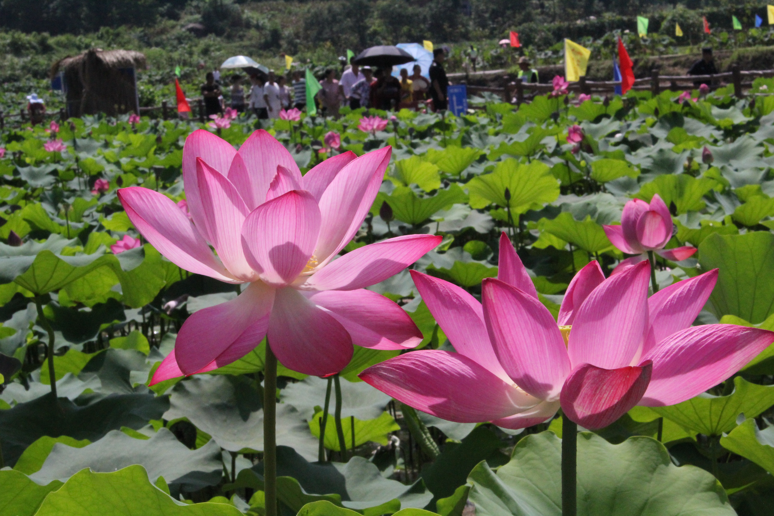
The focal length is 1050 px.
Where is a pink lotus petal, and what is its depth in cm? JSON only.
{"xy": [447, 387], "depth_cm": 79.3}
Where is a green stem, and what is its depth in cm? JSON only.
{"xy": [49, 345], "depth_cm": 139.7}
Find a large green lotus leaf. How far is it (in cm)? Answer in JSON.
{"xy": [138, 452], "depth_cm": 113.9}
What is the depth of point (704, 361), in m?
0.78
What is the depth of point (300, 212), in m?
0.86
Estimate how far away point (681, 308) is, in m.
0.82
